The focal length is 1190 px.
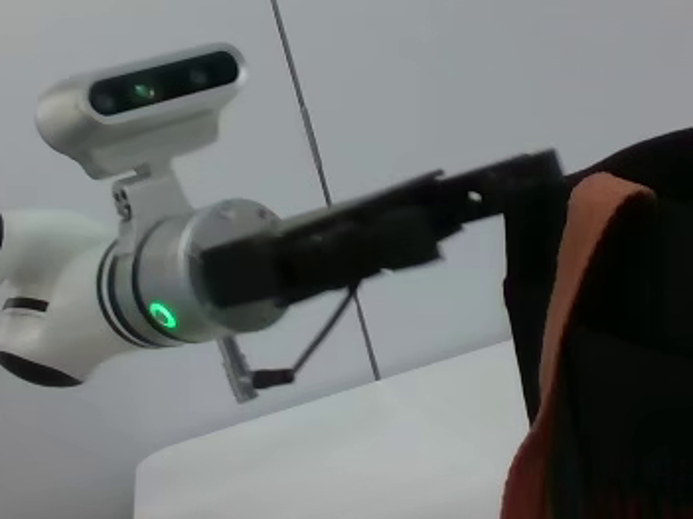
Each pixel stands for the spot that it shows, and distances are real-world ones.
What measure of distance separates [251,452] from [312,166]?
220 millimetres

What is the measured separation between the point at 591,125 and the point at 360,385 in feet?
0.90

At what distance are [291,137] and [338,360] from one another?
0.18m

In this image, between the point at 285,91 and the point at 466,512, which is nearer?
the point at 466,512

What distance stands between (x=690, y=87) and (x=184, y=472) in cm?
48.9

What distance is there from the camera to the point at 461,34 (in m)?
0.92

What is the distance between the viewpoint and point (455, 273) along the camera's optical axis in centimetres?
95.5

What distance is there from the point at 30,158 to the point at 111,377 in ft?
0.58

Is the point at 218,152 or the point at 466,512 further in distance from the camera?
the point at 218,152

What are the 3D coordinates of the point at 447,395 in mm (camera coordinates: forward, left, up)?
(902, -75, -101)

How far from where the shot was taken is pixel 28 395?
0.90 metres

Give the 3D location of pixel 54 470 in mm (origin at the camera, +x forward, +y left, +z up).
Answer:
(910, 220, -159)

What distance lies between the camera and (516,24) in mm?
921

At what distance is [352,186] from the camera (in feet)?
3.03

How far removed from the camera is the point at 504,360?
0.94m

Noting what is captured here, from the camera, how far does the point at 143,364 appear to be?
907mm

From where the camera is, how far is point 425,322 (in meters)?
0.96

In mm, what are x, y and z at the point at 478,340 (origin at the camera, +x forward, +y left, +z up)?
(969, -106, -64)

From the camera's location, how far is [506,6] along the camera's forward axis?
3.012 ft

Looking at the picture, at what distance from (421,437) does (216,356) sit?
0.18 m
